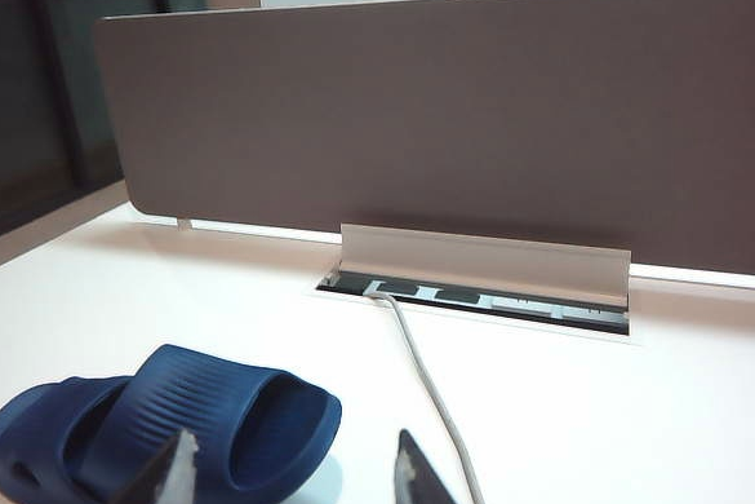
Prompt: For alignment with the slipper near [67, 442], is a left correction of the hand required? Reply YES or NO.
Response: YES

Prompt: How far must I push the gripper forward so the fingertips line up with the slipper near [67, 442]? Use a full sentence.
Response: Along the gripper's pointing direction, the slipper near [67, 442] lies ahead of the fingertips by 217 millimeters.

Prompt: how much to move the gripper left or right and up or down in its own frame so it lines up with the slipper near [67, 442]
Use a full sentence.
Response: The sideways and vertical offset from the gripper's axis to the slipper near [67, 442] is 205 millimeters left and 295 millimeters down.

